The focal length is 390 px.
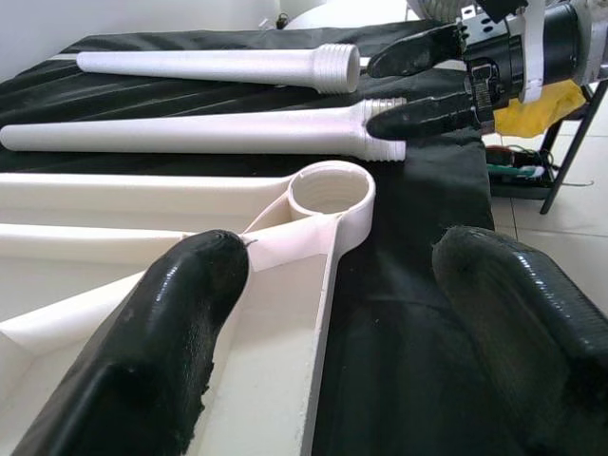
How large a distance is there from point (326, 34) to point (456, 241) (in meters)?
0.570

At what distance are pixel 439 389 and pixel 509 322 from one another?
162mm

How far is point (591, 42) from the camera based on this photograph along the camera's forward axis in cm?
24.5

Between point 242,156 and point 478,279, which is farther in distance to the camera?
point 242,156

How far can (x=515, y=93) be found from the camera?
27.3 cm

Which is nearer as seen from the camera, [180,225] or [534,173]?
[180,225]

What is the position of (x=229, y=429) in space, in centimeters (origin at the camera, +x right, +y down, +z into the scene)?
(-3.9, 10.2, 19.1)

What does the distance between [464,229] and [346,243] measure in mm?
175

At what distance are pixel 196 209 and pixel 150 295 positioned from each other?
0.242m

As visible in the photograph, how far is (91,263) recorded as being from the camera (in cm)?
27.9

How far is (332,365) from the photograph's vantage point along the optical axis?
0.737 feet

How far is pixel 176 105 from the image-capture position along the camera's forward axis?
46.3cm

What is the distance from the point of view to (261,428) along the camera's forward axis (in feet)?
0.619

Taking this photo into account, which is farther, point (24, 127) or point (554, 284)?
point (24, 127)

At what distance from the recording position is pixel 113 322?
0.063 m

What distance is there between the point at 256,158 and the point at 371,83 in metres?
0.187

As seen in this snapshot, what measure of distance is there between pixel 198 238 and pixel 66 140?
404mm

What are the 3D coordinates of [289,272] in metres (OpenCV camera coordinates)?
(-0.012, 0.029, 0.252)

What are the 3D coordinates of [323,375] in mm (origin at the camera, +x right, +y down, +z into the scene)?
(10, 86, 221)

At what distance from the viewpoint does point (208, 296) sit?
7.8cm

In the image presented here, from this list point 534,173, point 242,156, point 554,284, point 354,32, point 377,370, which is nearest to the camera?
point 554,284

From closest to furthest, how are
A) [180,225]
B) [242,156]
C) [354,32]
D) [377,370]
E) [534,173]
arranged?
[377,370]
[180,225]
[242,156]
[354,32]
[534,173]

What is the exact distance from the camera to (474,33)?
268 mm
